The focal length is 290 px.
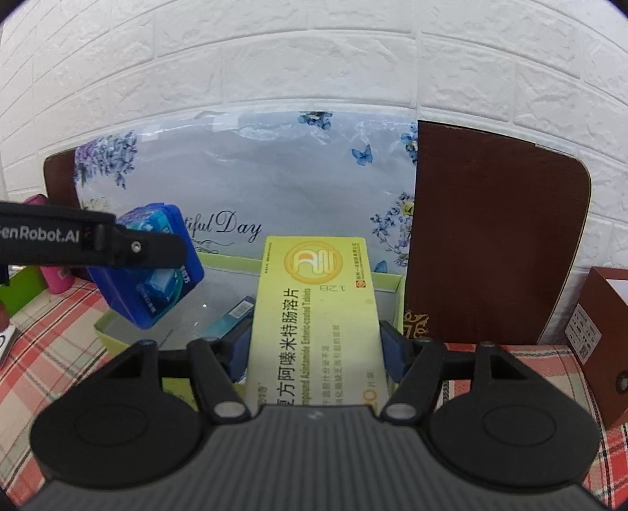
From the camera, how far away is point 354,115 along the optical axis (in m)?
0.24

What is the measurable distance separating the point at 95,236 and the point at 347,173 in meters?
0.23

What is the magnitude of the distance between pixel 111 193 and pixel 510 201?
0.49m

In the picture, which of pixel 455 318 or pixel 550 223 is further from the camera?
pixel 455 318

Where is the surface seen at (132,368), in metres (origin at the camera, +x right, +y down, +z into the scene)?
(-0.056, 0.035, 0.072)

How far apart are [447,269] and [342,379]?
21.5 cm

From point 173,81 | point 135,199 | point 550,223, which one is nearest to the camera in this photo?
point 550,223

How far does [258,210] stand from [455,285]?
0.23 meters

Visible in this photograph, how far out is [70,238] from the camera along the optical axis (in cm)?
6.9

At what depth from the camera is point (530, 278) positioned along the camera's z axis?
10.40 inches

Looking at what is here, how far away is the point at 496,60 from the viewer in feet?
0.64

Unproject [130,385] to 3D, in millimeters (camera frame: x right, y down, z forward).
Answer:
(-46, 33, 57)

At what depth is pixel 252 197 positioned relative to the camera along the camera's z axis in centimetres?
29.5

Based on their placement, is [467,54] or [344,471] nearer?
[344,471]

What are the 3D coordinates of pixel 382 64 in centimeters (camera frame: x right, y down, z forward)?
(6.5, -18.0, 22.9)

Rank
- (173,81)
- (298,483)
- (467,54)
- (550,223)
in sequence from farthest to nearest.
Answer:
(173,81), (550,223), (467,54), (298,483)

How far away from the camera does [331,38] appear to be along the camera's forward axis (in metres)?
0.23

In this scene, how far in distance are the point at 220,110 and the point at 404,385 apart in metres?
0.31

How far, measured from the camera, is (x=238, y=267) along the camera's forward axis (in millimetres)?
332

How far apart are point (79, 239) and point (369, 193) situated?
0.789 feet

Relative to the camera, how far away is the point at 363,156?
10.00 inches

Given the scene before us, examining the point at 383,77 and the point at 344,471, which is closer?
the point at 344,471

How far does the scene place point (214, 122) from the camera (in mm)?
269
